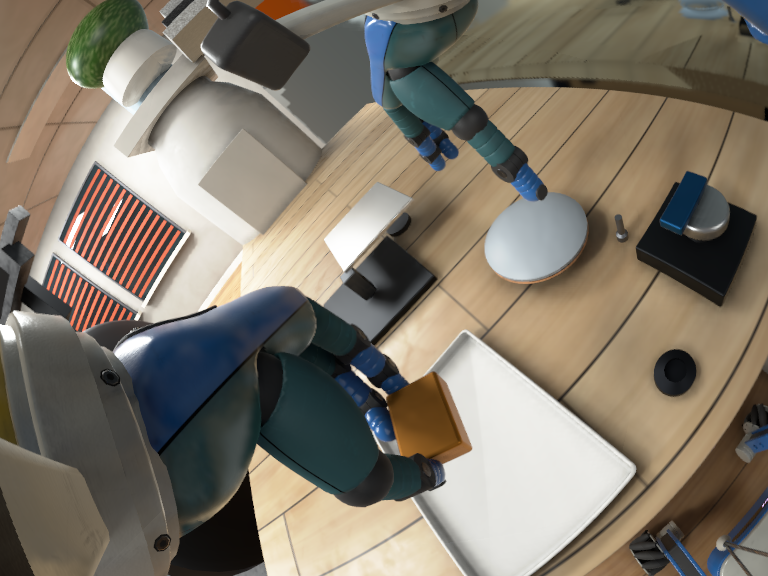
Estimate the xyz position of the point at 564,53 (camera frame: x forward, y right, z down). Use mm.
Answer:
(397, 306, -398)

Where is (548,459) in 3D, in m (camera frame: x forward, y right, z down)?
(0.195, 0.119, 0.125)

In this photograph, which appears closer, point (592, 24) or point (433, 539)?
point (433, 539)

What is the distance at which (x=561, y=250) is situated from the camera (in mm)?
253

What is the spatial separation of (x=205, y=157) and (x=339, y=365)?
1068mm

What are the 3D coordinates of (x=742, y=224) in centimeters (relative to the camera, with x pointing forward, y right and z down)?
(14.4, 28.5, -5.0)

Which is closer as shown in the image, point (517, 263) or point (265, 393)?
point (265, 393)

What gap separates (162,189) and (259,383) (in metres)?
4.76

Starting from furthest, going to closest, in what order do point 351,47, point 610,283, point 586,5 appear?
point 351,47, point 586,5, point 610,283

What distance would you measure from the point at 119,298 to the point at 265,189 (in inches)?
183.94

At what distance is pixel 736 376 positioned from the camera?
12.3 centimetres

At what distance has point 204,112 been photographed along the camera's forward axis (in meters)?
0.89

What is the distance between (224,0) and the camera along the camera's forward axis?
1.848ft

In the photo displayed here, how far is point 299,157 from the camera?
3.642 feet

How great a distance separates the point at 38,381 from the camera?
0.03 m

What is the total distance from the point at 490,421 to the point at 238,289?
398.4cm

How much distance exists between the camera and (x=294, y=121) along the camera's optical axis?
3873 mm

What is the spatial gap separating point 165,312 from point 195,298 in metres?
0.58

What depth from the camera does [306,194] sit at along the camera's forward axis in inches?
39.50

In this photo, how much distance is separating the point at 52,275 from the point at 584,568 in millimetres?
6045

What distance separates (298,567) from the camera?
0.875 feet

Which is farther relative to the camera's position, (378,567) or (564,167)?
(564,167)

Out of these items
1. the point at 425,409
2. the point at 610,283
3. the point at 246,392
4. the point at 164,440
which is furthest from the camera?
the point at 610,283
